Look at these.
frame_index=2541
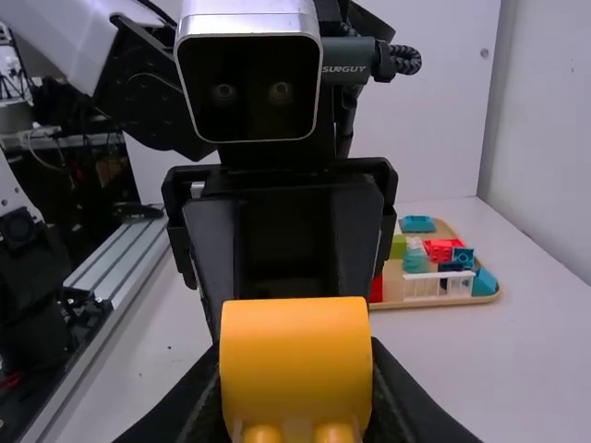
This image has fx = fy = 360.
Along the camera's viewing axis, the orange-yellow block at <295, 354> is 3.0 inches out.
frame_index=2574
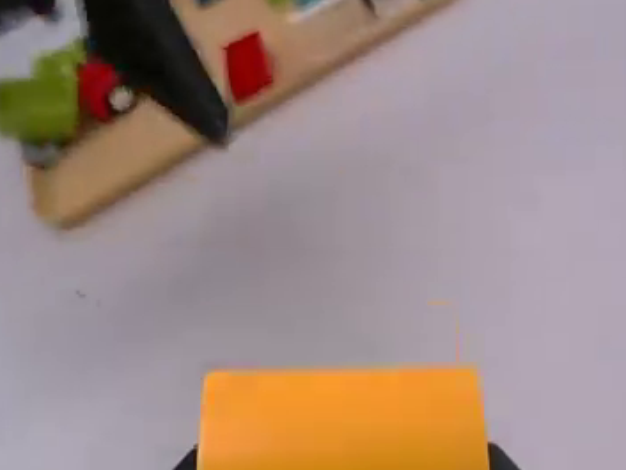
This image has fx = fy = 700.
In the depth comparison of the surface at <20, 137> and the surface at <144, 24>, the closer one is the surface at <144, 24>.
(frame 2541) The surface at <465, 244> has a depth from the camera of 25.3 inches.
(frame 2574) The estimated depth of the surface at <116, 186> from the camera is 20.1 inches.
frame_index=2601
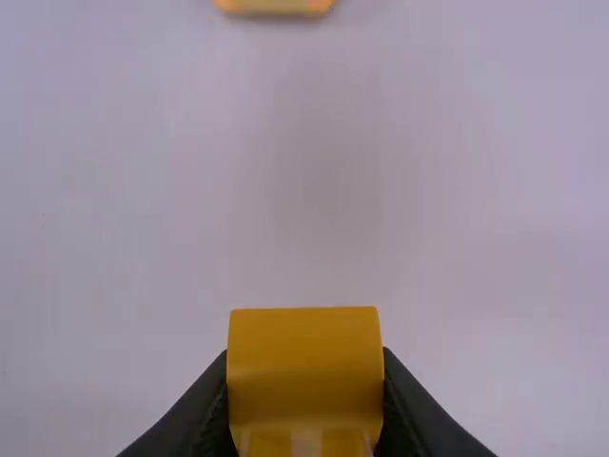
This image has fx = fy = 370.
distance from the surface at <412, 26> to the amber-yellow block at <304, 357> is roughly 6.2 inches
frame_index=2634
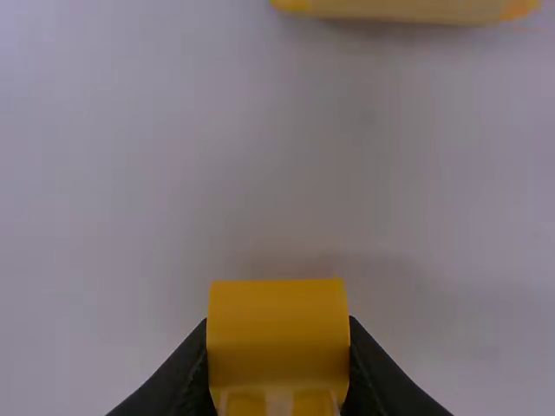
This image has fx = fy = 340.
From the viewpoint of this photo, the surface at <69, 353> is 5.1 inches away.
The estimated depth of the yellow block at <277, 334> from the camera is 3.1 inches.
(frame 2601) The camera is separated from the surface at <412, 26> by 6.7 inches.
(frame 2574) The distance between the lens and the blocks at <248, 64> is 20.2 inches.
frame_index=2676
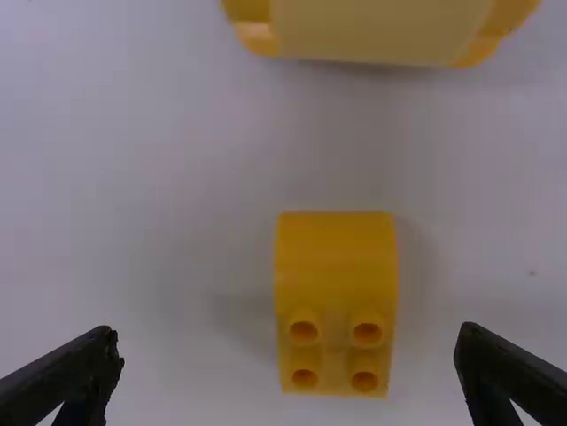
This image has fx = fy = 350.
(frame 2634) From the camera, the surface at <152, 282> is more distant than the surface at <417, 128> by 1.1 inches.
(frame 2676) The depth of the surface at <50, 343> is 5.3 inches.
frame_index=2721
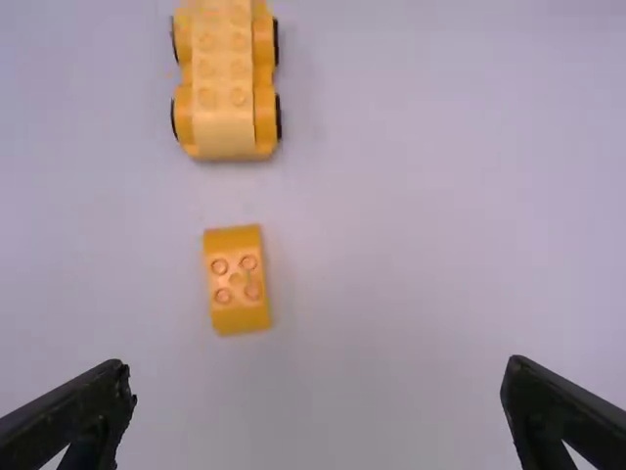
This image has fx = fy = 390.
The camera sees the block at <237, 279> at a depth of 8.3 inches.
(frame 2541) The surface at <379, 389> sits 2.8 inches from the camera.
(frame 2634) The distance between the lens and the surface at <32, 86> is 3.6 inches.
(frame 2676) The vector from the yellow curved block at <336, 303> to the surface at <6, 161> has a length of 4.3 inches.
